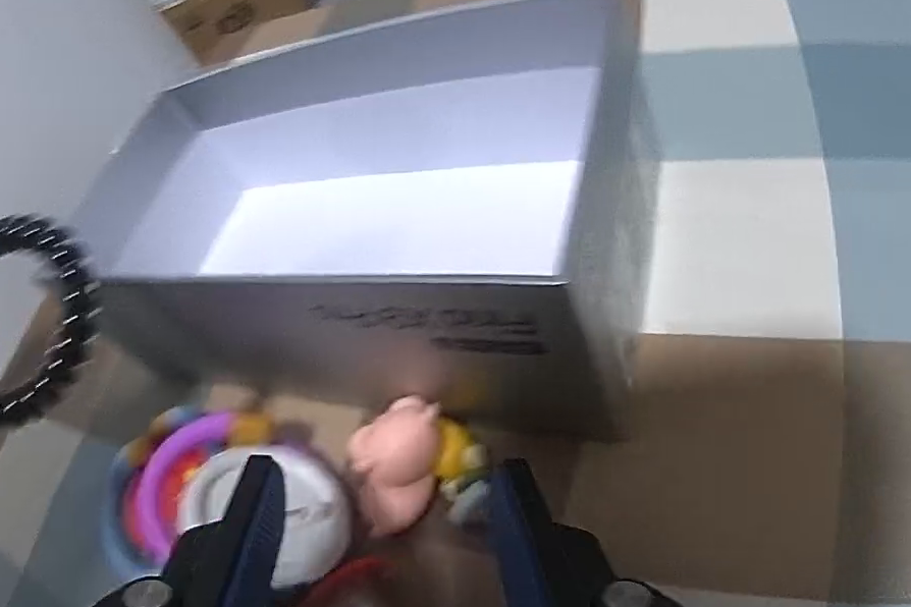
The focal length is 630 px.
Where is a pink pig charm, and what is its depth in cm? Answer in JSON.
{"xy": [392, 451], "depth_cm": 14.6}
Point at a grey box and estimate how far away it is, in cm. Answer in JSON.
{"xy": [421, 204], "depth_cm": 21.8}
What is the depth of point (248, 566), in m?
0.084
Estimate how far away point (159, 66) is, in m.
1.178
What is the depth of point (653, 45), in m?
0.215
